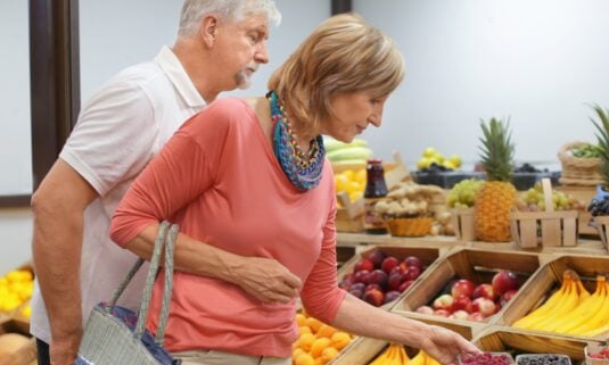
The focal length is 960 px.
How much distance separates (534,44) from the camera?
628 cm

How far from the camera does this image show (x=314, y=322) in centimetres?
406

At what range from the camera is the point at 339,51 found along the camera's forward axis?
190 centimetres

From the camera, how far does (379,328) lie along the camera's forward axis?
2.27 m

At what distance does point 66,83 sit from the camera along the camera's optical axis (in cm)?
284

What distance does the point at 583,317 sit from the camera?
10.9 feet

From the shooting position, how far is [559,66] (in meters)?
6.14

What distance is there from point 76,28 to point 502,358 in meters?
1.56

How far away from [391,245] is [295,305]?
2.38 meters

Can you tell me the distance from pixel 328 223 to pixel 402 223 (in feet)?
7.44

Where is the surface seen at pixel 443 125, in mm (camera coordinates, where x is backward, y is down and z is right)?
(-6910, -411, 1002)

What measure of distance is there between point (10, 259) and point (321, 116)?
421cm

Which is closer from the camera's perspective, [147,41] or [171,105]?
[171,105]

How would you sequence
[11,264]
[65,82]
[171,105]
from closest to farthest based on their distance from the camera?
[171,105]
[65,82]
[11,264]

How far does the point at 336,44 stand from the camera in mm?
1902

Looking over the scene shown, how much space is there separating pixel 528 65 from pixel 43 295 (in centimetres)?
469

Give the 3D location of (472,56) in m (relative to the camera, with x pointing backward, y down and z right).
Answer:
(-6.68, -0.88, 1.17)

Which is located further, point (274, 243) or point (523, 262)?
point (523, 262)

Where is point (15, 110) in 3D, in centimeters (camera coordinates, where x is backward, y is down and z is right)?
(-573, -42, -170)

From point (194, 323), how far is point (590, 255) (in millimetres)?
2138

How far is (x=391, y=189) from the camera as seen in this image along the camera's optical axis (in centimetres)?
481

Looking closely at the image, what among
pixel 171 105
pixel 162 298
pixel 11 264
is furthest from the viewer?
pixel 11 264

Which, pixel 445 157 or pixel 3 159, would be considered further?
pixel 445 157
